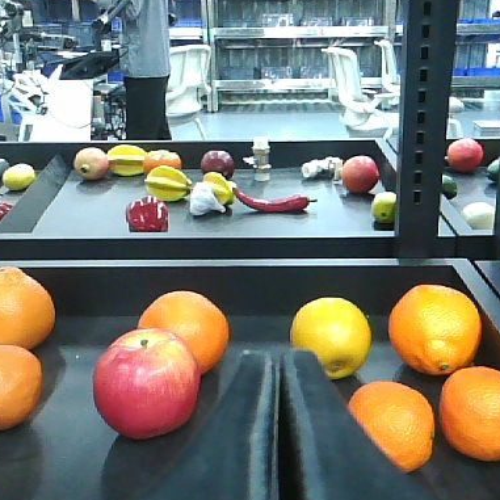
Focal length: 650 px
If objects are stored in an array ordered by image column, with index 0 at the left, which gets the last index: the lemon at (330, 326) or the pinkish-red apple at (146, 381)? Format: JSON -> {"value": "the lemon"}
If the pinkish-red apple at (146, 381) should be pushed away from the lemon at (330, 326), do the fingers go on its right or left side in the camera image? Format: JSON -> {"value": "right"}
